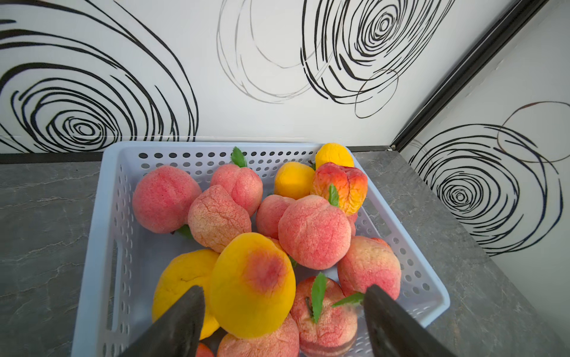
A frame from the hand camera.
Of the surface at (133, 60) and the red blush at (268, 271), the one sitting further away is the surface at (133, 60).
Of the surface at (283, 169) and the surface at (151, 336), the one sitting further away is the surface at (283, 169).
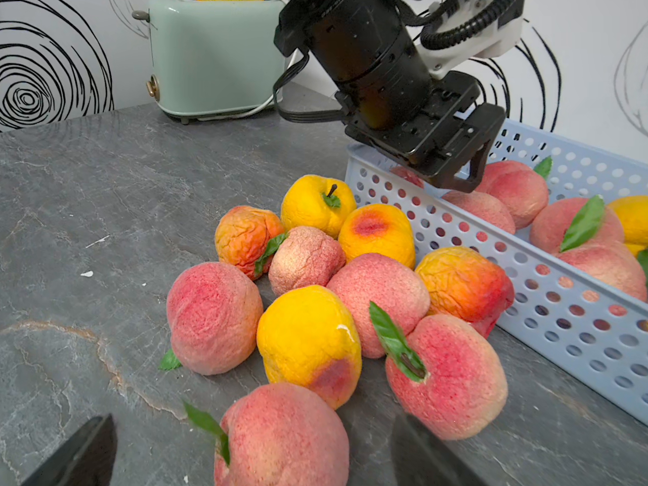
Of the surface at (131, 469) and the pink peach at (283, 460), the one sitting further away is the surface at (131, 469).
Of the surface at (37, 370) and the surface at (361, 203), the one sitting further away is the surface at (361, 203).
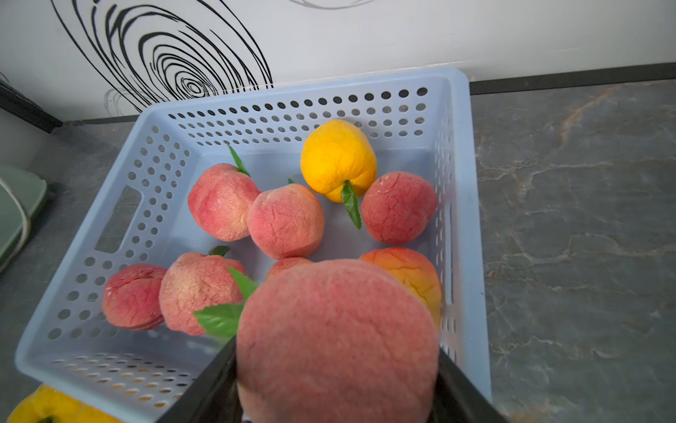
Of the surface at (603, 127) and the surface at (94, 38), the one sitting further away is the surface at (94, 38).
Of the surface at (116, 356) and the surface at (559, 318), the one sitting further away is the surface at (116, 356).
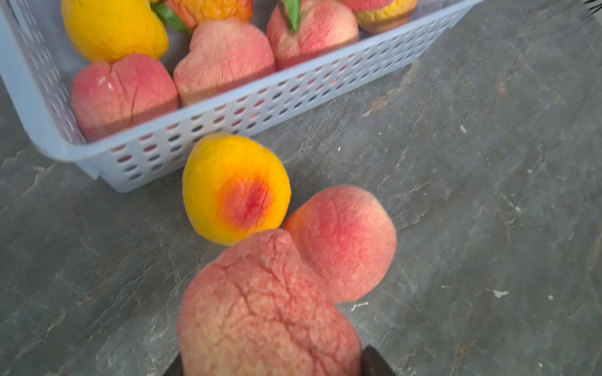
Of the wrinkled pink peach at (269, 337) and the red blush at (236, 189), the one sitting further away is the red blush.
Of the surface at (459, 217) and the surface at (33, 288), the one sitting further away is the surface at (459, 217).
